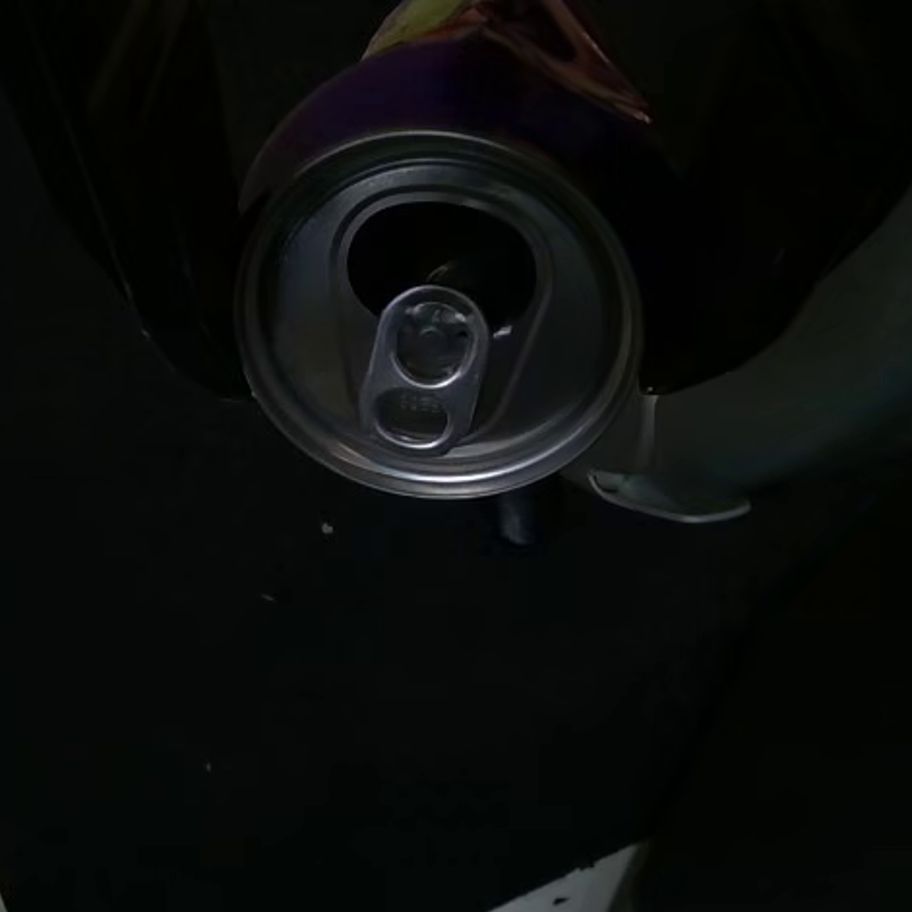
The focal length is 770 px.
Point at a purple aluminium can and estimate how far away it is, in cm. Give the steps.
Pixel: (438, 318)
Endpoints: (252, 234), (656, 258)
Size in pixels = sqrt((656 - 252)^2 + (258 - 234)^2) = 405 px
Actual size ≈ 4.2 cm
Depth = focal length * actual size / size in pixels = 770 * 4.2 / 405 = 8.0 cm
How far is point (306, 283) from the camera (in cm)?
8.5
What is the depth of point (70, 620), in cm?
59.9
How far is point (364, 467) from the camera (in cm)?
9.6
